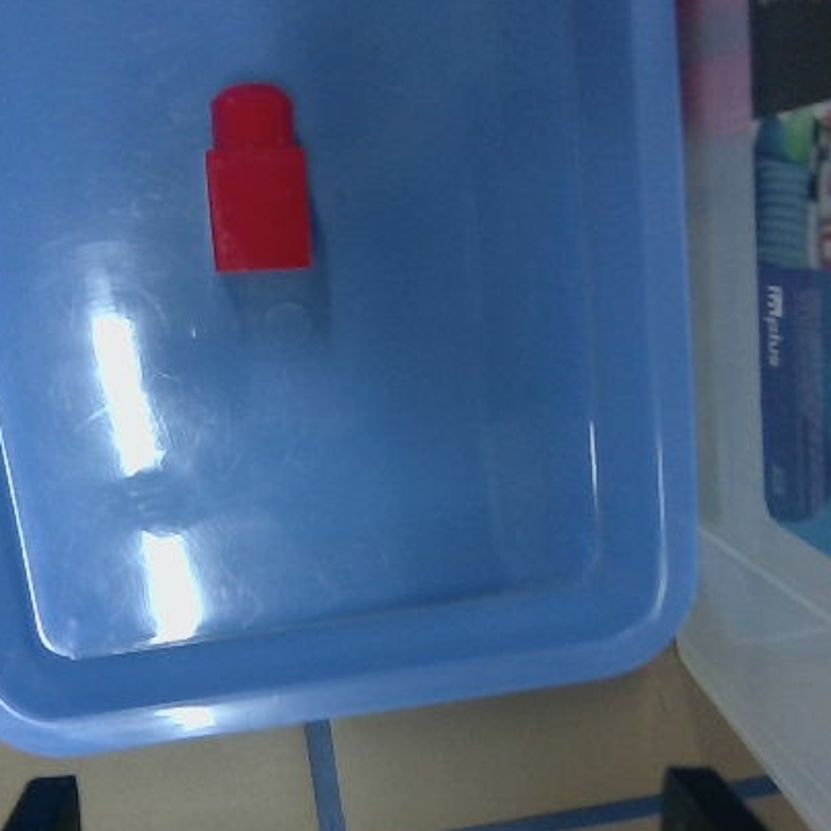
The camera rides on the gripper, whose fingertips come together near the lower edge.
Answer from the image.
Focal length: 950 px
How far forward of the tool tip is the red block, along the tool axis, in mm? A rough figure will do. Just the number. 149
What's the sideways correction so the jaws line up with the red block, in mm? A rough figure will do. 25 left
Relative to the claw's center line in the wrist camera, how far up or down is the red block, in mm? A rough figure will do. 132 up
